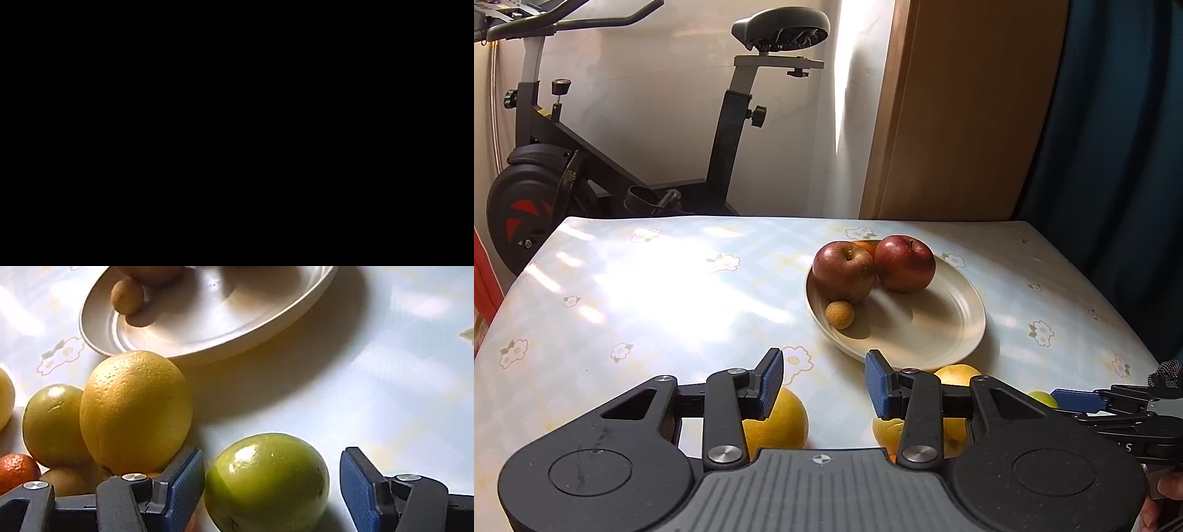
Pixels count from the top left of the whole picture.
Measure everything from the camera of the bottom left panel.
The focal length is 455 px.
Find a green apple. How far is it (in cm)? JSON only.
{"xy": [270, 491], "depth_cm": 12.6}
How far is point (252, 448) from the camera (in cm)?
13.4
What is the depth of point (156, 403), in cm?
19.9
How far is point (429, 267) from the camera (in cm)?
28.4
